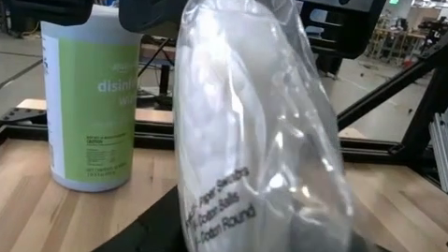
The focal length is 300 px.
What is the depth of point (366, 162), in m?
0.587
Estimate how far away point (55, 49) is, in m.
0.316
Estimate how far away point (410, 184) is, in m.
0.532
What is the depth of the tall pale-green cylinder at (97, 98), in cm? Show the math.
Actual size ≈ 10.0 cm
Endpoints: (47, 98), (135, 98)
Apparent size = 135 − 47 = 88 px
Depth = focal length × actual size / apparent size = 300 × 10.0 / 88 = 34.1 cm
